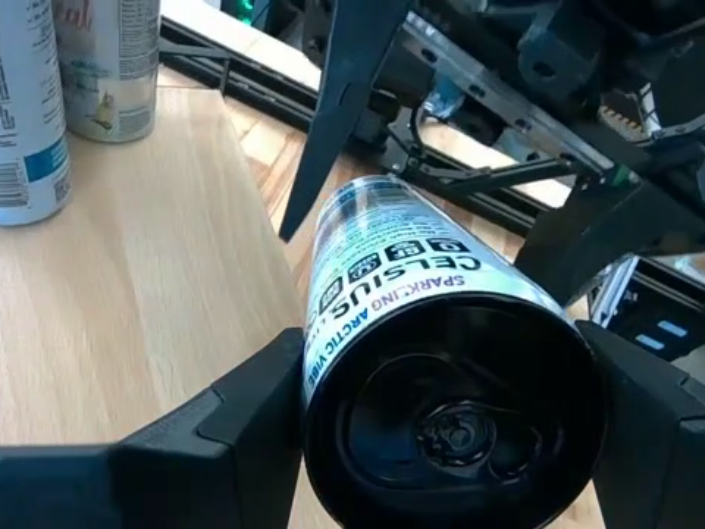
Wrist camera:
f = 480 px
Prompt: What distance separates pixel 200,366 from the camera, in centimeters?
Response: 25 cm

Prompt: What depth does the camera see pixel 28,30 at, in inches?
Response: 7 in

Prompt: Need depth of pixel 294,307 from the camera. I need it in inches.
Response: 11 in

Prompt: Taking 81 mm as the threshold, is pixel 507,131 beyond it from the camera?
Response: yes

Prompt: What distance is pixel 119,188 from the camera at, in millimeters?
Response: 296 mm

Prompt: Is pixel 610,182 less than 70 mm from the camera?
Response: no

